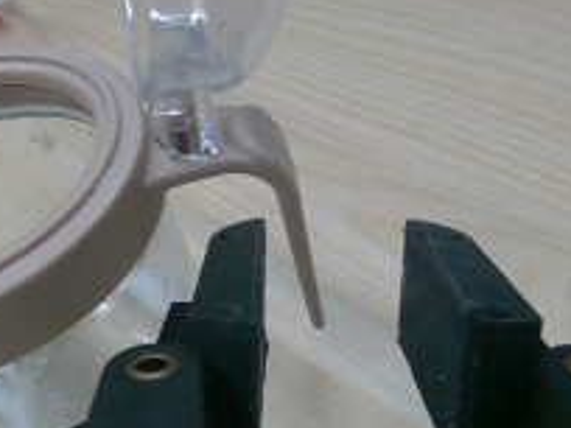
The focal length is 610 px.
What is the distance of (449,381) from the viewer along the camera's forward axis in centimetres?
8.1

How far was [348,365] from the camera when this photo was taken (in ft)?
0.589

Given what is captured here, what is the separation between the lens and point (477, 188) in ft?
0.737

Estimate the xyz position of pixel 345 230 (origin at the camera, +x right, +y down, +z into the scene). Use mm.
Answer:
(21, 6, 216)

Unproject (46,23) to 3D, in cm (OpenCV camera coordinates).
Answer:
(-13.4, -10.6, 34.1)

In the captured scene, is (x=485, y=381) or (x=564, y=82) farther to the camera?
(x=564, y=82)

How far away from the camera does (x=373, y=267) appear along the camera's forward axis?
8.03 inches

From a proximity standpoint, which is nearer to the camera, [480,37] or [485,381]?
[485,381]

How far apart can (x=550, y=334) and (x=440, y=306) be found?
114 mm

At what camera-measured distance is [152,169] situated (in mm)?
114

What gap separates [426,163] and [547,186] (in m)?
0.044

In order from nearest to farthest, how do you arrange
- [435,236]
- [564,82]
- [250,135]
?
[435,236] < [250,135] < [564,82]

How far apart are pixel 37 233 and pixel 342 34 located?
0.236 metres

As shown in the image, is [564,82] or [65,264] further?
[564,82]

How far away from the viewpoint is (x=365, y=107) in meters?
0.264

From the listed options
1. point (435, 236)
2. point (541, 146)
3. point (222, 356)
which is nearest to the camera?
point (222, 356)

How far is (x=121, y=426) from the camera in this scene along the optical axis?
2.35 inches

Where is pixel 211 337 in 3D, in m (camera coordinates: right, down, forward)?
(-0.009, 0.015, 0.075)

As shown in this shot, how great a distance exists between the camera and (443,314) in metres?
0.084

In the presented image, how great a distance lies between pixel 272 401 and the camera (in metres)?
0.174

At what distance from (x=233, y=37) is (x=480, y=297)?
0.188 ft

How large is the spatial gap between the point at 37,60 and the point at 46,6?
0.817 feet

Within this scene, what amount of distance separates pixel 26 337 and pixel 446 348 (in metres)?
0.066
